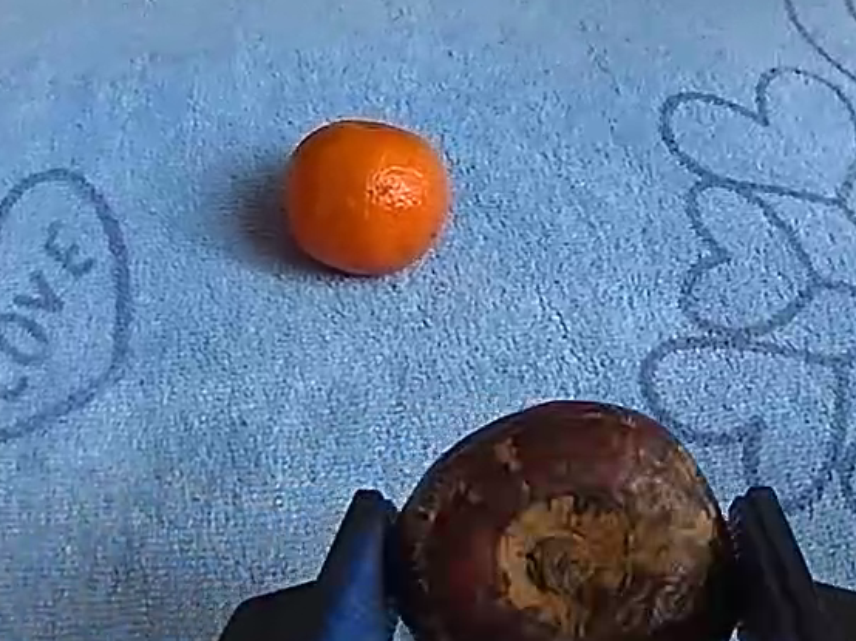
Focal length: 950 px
Is the orange located at (362,189)'s width under 0.7 in? Return JSON. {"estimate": false}
From the camera's point of view, is the dark brown round fruit located at (569,586) or the orange located at (362,189) farther away? Return JSON. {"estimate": "orange"}
